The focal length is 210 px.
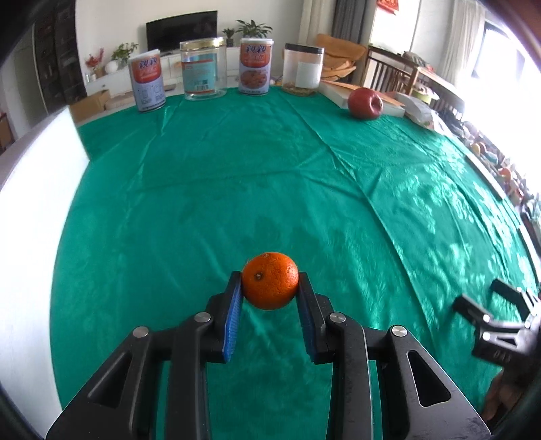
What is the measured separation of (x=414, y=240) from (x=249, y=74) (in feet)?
1.26

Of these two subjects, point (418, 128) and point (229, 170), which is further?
point (418, 128)

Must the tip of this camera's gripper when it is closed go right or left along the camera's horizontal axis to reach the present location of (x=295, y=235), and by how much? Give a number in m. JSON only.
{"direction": "right", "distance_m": 0.022}

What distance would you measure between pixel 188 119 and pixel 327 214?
0.26 metres

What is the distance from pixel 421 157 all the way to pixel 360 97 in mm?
154

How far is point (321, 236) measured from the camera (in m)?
0.17

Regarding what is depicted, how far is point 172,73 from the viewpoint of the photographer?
1811 millimetres

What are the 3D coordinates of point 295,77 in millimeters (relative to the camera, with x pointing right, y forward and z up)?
(56, 357, 307)

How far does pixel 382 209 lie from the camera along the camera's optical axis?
0.648 ft

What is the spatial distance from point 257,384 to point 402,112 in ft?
1.95

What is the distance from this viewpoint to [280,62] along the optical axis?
83.15 inches

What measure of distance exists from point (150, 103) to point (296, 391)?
1.507 feet

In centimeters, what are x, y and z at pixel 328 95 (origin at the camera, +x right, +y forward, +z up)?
(13.4, 38.7, 28.6)

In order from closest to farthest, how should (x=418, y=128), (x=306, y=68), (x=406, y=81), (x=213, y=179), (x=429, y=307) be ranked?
(x=429, y=307)
(x=213, y=179)
(x=306, y=68)
(x=418, y=128)
(x=406, y=81)

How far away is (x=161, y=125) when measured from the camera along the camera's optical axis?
0.27 metres

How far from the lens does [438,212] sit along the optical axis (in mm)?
206

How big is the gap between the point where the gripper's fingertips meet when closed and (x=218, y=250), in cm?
4.9

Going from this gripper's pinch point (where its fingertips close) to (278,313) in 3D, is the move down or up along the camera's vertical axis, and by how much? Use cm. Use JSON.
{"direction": "down", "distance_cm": 2.5}

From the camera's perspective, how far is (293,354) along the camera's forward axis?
0.12 m

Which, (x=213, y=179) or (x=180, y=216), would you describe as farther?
(x=213, y=179)

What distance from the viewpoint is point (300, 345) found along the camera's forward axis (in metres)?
0.12

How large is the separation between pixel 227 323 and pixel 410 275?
164mm

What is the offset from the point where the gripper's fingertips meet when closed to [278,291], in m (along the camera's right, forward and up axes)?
(0.006, -0.027, 0.000)

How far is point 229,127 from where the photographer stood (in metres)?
0.27

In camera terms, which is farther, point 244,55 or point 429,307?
point 244,55

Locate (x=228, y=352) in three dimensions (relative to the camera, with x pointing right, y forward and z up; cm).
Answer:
(-1.5, 6.8, -4.9)

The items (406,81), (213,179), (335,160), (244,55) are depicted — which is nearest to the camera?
(213,179)
